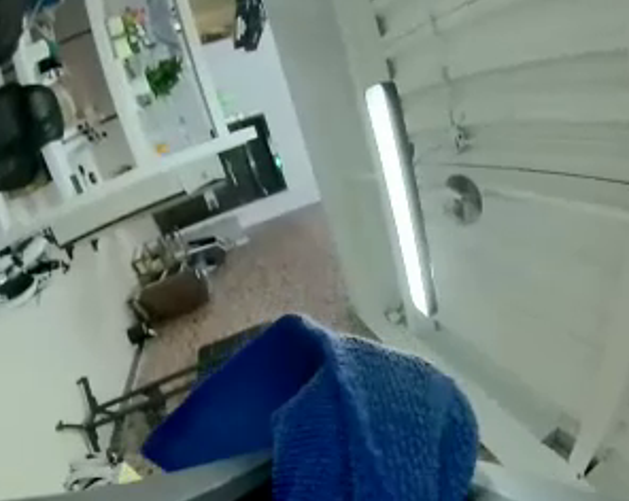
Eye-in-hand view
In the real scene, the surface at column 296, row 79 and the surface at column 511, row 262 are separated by 192 cm, point to point.
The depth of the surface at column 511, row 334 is 154 cm.
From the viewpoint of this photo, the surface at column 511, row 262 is 142 cm away.
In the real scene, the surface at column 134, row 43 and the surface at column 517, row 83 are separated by 176 cm, point to point.
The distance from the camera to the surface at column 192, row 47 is 145 cm.
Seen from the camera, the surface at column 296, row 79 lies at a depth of 230 cm.
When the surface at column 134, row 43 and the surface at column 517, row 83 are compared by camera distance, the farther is the surface at column 134, row 43.
